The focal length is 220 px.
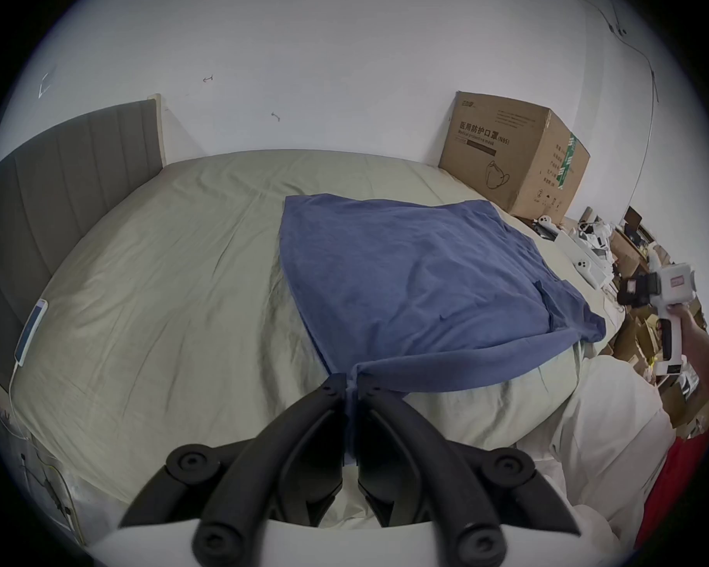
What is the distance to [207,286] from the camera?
24.4 centimetres

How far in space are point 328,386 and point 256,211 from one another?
0.404 meters

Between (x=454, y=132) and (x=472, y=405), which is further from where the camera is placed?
(x=454, y=132)

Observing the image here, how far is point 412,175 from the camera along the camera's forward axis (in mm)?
784

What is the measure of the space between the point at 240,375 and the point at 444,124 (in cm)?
140.9

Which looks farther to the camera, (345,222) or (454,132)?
(454,132)

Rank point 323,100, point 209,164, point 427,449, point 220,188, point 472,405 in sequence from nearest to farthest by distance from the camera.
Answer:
point 427,449, point 472,405, point 220,188, point 209,164, point 323,100

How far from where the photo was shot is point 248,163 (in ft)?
2.182

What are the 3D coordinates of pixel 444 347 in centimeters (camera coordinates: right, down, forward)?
(9.9, 7.0, 22.4)

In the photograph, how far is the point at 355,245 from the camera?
344 mm

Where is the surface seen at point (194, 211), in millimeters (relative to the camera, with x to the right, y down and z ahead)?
(-348, -157, 381)

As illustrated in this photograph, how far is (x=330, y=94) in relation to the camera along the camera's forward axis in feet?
2.516

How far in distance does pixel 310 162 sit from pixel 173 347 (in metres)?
0.755

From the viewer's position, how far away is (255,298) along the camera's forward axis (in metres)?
0.245

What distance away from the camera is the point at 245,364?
18.5 centimetres

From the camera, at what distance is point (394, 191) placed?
587mm

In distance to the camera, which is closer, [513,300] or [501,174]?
[513,300]

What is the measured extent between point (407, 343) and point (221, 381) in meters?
0.189

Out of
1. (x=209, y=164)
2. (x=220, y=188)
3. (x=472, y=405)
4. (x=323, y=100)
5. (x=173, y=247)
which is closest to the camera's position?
(x=472, y=405)

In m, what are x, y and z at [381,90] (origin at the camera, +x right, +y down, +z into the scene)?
(0.134, -0.933, 0.794)

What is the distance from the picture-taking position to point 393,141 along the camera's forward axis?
100.4 cm

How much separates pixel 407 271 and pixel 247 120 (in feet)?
3.357

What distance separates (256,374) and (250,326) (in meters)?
0.056
